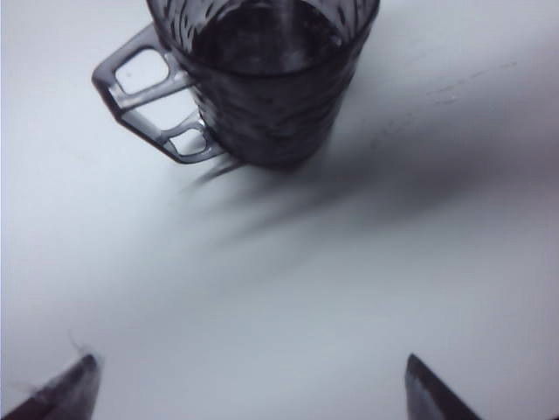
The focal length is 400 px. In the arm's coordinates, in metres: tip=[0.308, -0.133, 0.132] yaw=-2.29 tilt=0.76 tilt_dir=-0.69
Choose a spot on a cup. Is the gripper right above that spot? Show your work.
Cup: pixel (272, 79)
Where the gripper would land: (271, 340)
Offset right in the image: about 0.002 m
Offset up in the image: about 0.081 m
Image right, in the arm's axes = (cos(yaw), sin(yaw)) = (cos(-2.29), sin(-2.29)) = (-0.659, -0.752)
Image up, in the arm's axes = (-sin(yaw), cos(yaw)) = (0.752, -0.659)
Move = offset right * image right + offset up * image up = 0.002 * (-0.659, -0.752) + 0.081 * (0.752, -0.659) = (0.060, -0.055) m
Goal = tip + move = (0.308, -0.133) + (0.060, -0.055) = (0.368, -0.188) m
Length of the move = sqrt(0.060^2 + (-0.055)^2) = 0.081 m
Lined up (within 0.02 m)? 0.081 >= 0.02, so no
